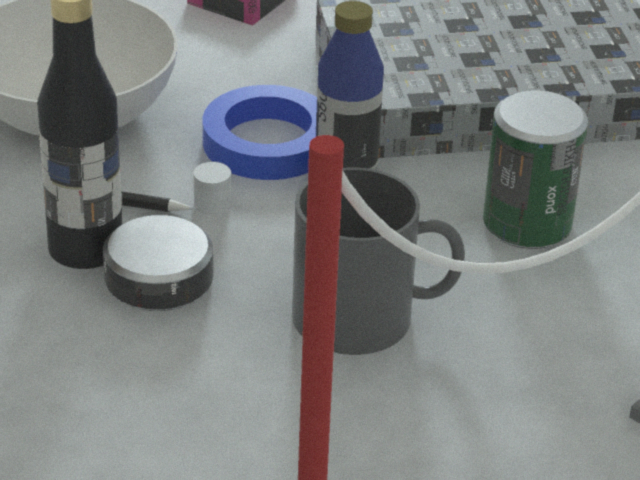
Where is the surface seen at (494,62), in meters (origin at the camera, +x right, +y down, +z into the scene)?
(0.155, -0.158, 1.564)

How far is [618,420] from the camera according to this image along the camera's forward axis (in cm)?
126.8

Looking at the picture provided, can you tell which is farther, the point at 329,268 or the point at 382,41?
the point at 382,41

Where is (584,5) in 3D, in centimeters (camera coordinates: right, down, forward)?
(24.8, -22.0, 165.2)

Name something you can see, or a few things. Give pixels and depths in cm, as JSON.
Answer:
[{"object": "bottle", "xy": [351, 86], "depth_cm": 140.0}, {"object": "mug", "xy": [373, 263], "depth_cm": 126.7}]

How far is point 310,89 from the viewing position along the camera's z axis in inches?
63.50

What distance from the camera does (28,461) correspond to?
1.215 m

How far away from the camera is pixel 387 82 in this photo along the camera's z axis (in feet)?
5.024

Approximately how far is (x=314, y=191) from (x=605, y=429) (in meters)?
0.577

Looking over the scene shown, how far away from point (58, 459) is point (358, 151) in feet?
1.246

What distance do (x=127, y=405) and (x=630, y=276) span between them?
420mm

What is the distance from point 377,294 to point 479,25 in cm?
42.0

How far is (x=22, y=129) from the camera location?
1502 millimetres

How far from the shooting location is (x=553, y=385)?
129.7cm

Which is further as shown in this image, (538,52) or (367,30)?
(538,52)

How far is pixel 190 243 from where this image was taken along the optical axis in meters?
1.362

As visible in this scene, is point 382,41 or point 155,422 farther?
point 382,41

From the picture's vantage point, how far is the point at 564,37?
1604 mm
